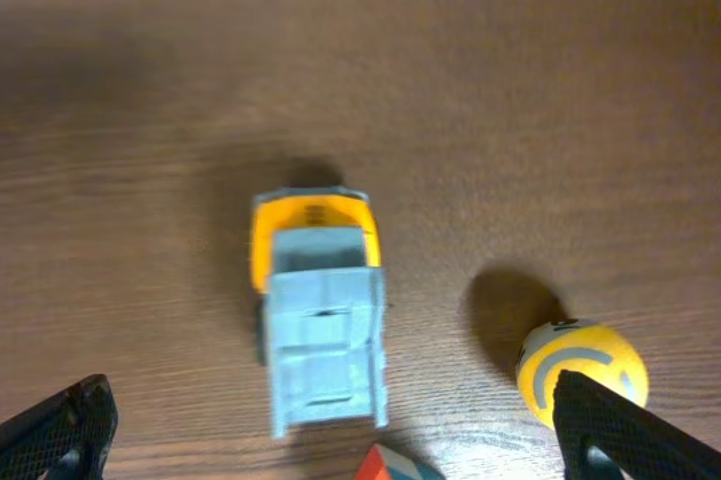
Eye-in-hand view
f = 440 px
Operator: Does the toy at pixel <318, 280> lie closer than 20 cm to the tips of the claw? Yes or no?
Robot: yes
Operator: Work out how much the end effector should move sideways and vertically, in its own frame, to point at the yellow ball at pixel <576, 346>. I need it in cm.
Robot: right 12.0 cm; down 6.0 cm
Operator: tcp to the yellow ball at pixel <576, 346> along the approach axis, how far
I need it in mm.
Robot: 94 mm
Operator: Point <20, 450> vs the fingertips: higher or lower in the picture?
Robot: lower
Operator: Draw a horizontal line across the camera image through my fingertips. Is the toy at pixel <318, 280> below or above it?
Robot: above
